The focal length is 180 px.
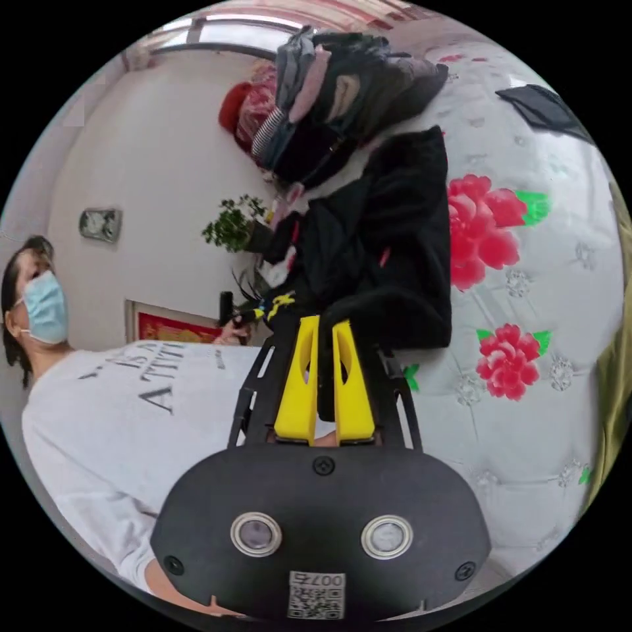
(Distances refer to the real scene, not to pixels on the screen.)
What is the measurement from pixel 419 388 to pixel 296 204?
3.282ft

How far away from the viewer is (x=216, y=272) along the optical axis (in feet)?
4.631

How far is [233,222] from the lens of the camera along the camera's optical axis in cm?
93.5

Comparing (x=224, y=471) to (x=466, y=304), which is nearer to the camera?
(x=224, y=471)

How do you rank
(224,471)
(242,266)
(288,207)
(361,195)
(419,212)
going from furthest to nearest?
(242,266) → (288,207) → (361,195) → (419,212) → (224,471)

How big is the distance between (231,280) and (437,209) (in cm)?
159.5

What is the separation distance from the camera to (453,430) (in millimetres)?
161

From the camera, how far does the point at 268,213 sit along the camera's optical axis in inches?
47.35

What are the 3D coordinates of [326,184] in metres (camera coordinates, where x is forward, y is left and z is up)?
(0.618, -0.036, 0.550)

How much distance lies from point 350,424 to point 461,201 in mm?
331

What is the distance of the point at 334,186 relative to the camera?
56.0 cm

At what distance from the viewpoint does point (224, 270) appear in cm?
143.1

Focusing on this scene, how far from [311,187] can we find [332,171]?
0.607ft

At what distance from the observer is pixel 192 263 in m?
1.296

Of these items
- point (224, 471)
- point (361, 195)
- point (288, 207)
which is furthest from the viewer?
point (288, 207)

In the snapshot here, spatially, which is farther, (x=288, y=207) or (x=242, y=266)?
(x=242, y=266)

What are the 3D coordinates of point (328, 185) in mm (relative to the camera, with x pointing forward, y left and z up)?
(603, -40, 526)

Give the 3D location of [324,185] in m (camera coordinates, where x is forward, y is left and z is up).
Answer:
(0.628, -0.028, 0.548)

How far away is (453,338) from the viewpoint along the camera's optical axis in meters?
0.194

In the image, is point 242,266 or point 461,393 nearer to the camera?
point 461,393

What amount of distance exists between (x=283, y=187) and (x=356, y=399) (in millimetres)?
1436

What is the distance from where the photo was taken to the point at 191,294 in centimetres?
139.5

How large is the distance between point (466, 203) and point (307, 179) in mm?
727
